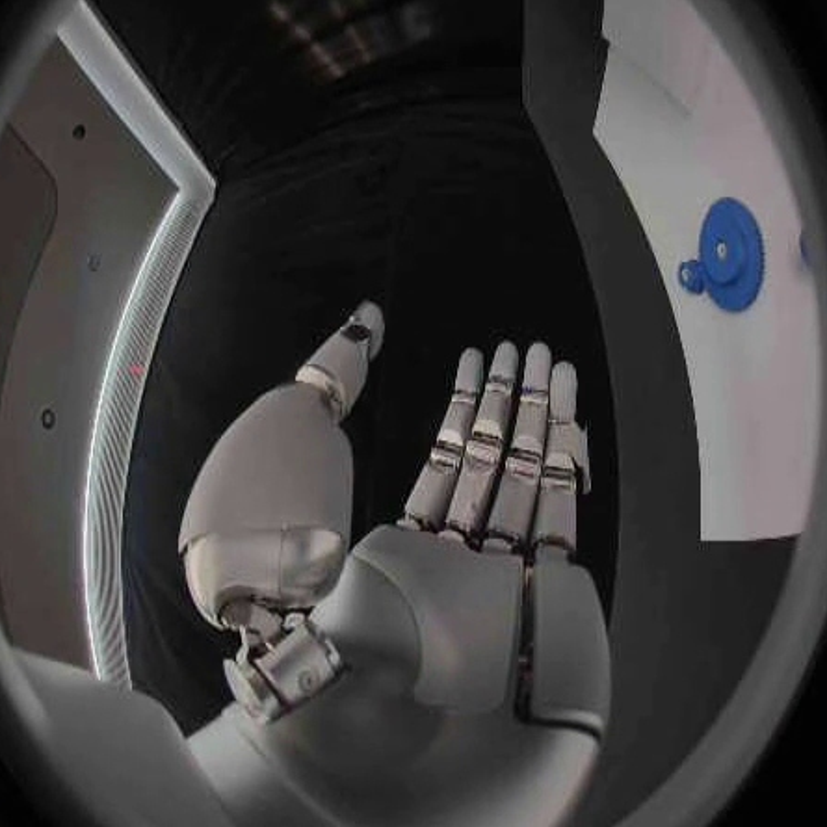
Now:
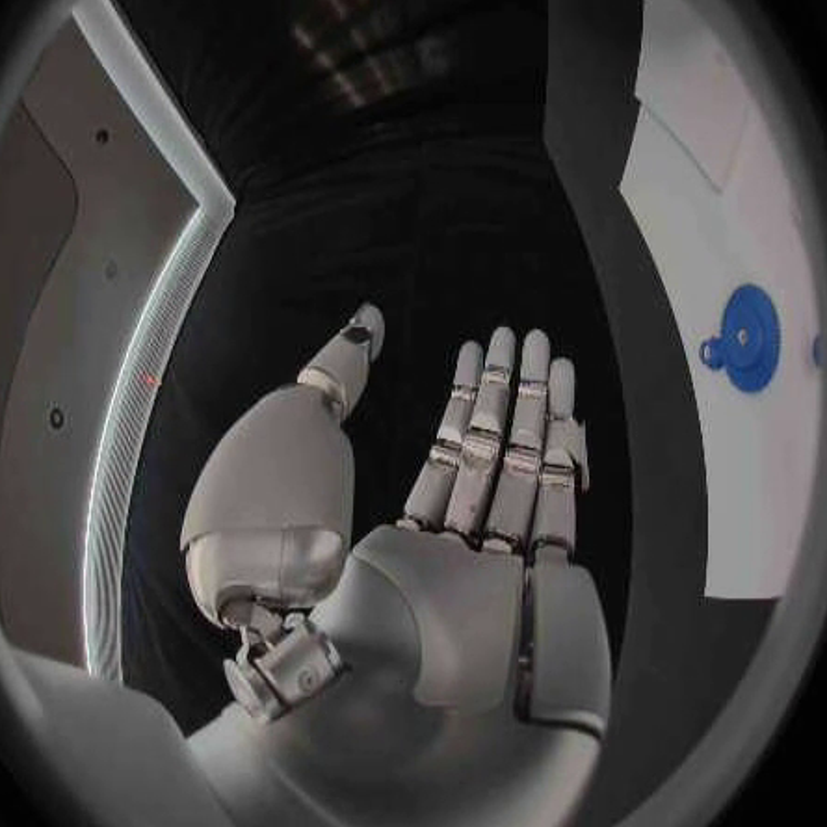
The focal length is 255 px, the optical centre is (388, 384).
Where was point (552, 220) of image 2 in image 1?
[536, 181]
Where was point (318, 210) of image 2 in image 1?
[300, 183]
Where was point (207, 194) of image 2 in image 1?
[186, 177]
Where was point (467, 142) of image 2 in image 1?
[449, 107]
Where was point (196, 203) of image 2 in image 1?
[175, 188]
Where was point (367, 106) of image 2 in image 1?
[347, 76]
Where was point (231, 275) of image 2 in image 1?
[214, 256]
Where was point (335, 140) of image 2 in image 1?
[315, 112]
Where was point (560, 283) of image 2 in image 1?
[545, 242]
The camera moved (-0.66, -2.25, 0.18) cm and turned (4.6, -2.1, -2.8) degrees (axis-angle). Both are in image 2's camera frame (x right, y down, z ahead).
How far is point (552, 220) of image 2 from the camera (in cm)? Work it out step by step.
Same point in image 1: (536, 181)
Lens distortion: too large to triangulate
Depth ~ 66.2 cm
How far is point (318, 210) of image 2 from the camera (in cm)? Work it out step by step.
Same point in image 1: (300, 183)
Lens distortion: too large to triangulate
Depth ~ 99.1 cm
